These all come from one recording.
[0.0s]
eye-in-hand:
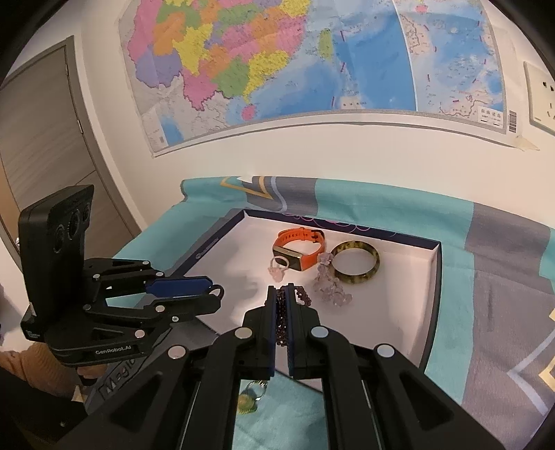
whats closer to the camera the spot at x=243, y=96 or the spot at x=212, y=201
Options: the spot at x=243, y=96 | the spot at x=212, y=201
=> the spot at x=243, y=96
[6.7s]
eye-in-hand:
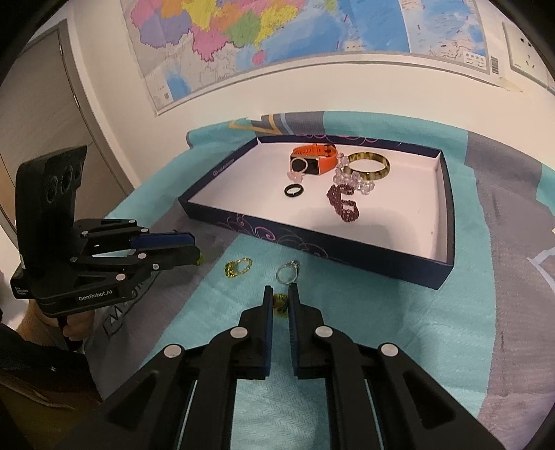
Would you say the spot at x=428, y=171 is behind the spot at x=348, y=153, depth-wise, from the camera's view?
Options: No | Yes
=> No
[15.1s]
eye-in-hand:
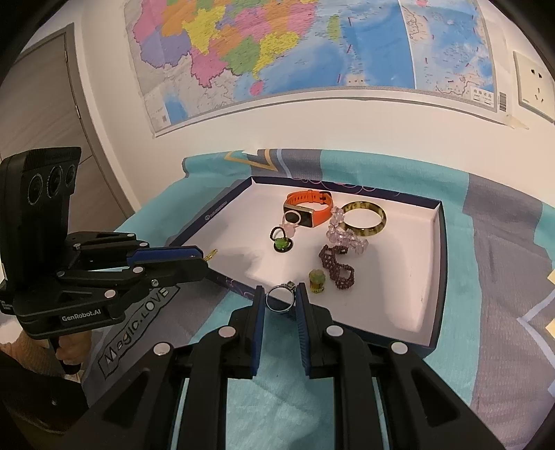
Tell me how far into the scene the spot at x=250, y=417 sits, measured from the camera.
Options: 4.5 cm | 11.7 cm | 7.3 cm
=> 11.7 cm
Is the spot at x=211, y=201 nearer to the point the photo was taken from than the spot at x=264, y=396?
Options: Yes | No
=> No
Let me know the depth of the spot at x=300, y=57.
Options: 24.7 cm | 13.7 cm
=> 24.7 cm
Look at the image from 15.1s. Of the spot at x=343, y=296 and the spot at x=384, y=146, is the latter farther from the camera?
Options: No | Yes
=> Yes
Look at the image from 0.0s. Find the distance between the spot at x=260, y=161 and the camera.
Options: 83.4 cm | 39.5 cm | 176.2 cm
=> 39.5 cm
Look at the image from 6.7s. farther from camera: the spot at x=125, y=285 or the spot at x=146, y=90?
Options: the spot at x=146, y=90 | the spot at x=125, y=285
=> the spot at x=146, y=90
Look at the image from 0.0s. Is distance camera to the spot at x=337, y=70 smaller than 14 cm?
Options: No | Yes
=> No
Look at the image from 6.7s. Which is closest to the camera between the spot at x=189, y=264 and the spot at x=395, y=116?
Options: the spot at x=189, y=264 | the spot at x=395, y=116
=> the spot at x=189, y=264
